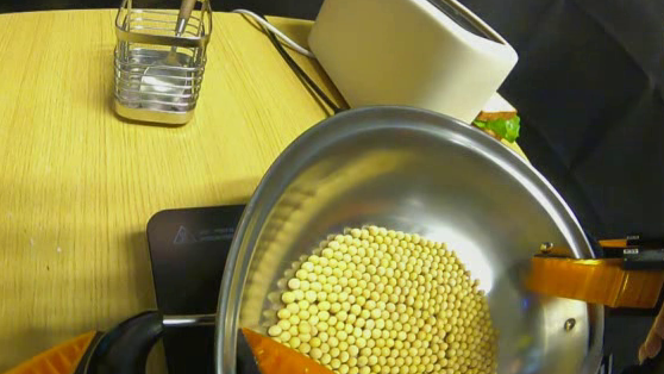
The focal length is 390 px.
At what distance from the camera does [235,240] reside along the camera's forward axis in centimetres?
13.2

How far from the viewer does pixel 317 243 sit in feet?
0.758

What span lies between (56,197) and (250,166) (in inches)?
6.43

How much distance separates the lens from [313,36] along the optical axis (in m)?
0.461

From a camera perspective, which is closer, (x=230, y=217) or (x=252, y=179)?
(x=230, y=217)

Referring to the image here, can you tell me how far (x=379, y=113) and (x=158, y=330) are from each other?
0.566 feet

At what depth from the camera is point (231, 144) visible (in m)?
0.327

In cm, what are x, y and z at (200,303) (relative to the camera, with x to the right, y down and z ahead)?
(-5.9, 6.5, 16.9)

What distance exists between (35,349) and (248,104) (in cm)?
31.3

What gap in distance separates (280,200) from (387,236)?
0.123 meters

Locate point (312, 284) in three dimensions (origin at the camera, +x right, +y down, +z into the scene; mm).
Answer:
(-8, 62, 213)

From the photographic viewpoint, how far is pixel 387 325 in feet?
0.724

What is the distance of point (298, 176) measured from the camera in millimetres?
181

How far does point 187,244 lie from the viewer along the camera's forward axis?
18.4cm

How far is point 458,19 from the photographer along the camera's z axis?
1.139ft

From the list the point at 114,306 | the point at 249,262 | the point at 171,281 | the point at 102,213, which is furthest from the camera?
the point at 102,213

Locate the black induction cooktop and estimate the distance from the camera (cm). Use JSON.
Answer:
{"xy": [190, 253], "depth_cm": 18.2}

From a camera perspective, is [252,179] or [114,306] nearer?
[114,306]

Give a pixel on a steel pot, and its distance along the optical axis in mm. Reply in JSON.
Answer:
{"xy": [405, 180], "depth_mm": 265}
